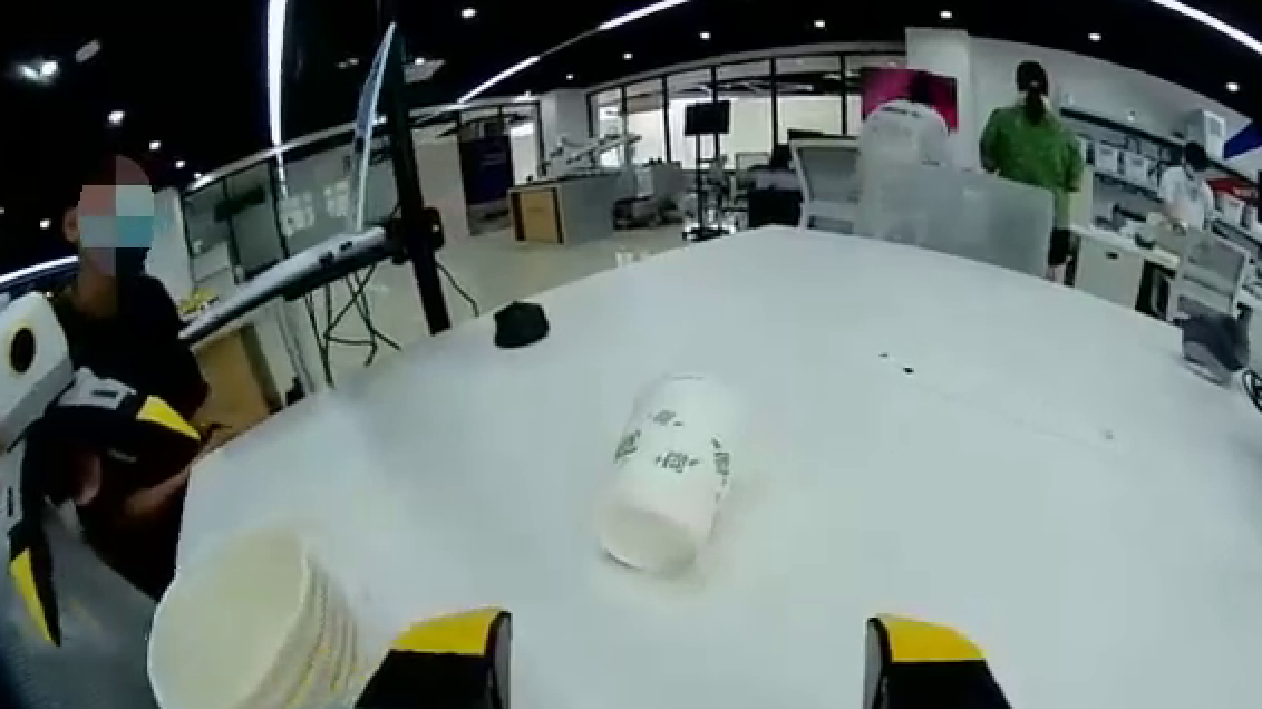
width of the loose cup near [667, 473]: 6 centimetres.
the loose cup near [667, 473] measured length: 10 centimetres.
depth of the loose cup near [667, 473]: 21 centimetres.
